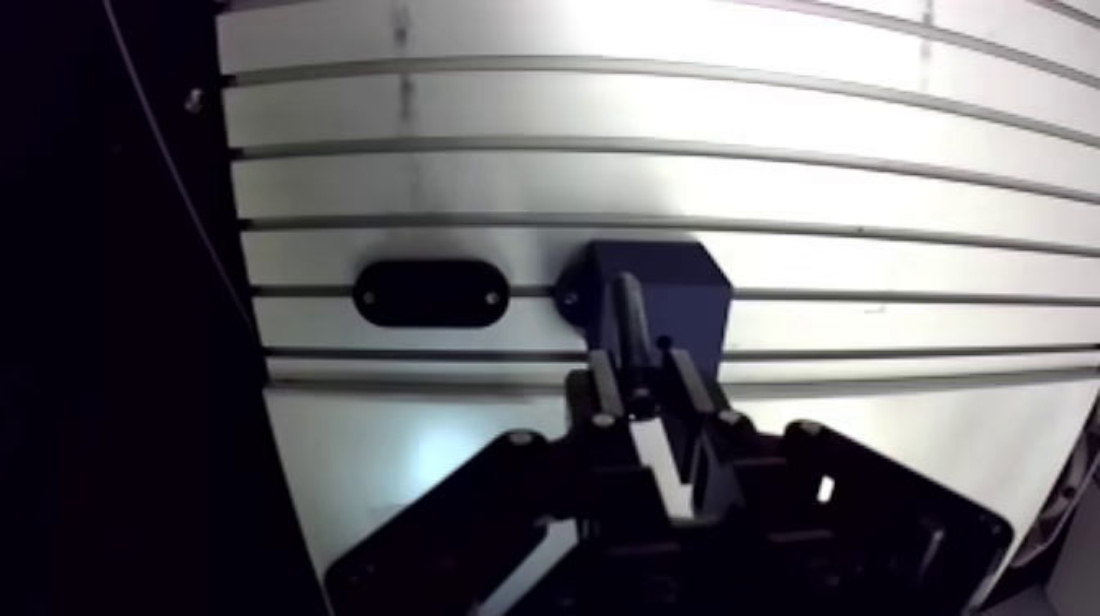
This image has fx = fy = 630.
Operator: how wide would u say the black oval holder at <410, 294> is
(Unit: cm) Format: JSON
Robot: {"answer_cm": 4.2}
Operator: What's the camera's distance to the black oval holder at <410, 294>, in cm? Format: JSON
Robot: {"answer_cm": 40.1}
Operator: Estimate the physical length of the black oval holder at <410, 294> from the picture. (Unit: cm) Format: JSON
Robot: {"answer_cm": 10.5}
